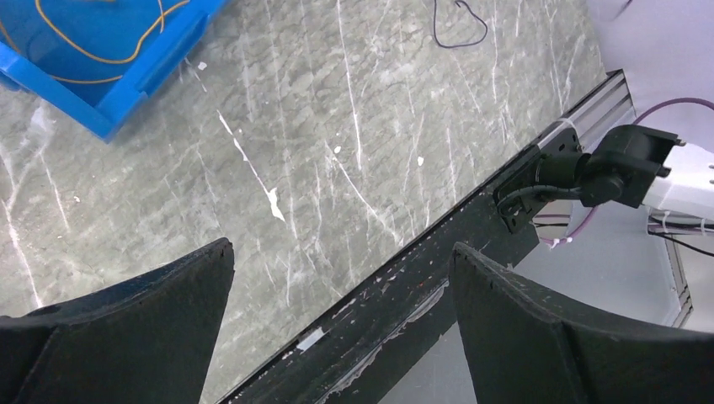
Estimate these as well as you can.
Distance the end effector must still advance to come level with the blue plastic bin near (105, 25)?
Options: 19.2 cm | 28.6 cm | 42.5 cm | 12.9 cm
19.2 cm
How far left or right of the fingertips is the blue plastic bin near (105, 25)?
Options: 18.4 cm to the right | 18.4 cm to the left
18.4 cm to the left
